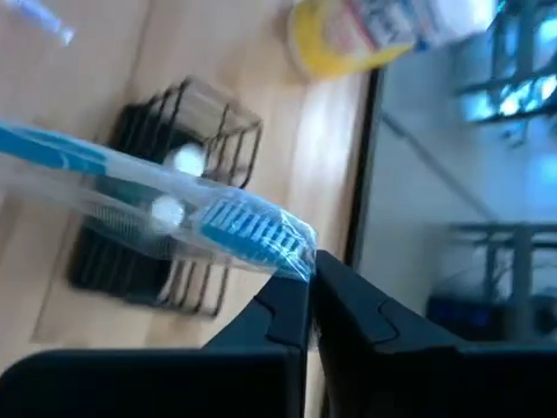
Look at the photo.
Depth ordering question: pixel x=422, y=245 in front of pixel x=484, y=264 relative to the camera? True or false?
True
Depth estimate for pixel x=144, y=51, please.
33.5 centimetres
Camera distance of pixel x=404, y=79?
242.7 centimetres
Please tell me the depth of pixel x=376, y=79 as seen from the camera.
59.5 centimetres
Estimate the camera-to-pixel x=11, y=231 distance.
26.4 centimetres
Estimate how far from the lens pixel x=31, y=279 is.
27.3 centimetres
